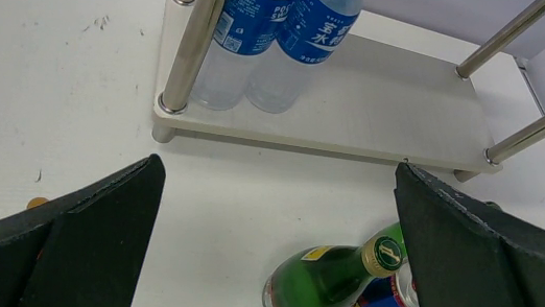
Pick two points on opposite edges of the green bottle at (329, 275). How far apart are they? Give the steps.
Physical span ≈ 5.9 cm
Endpoints: (309, 249), (352, 304)
Span in the image = sqrt((352 - 309)^2 + (304 - 249)^2) = 70 px
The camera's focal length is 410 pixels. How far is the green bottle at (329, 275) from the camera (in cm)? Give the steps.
Depth = focal length * physical span / span in the image = 410 * 5.9 / 70 = 34.6 cm
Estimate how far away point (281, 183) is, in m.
0.504
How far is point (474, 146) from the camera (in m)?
0.597
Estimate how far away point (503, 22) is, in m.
0.863
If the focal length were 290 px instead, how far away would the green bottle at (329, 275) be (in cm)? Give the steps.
Depth = focal length * physical span / span in the image = 290 * 5.9 / 70 = 24.4 cm
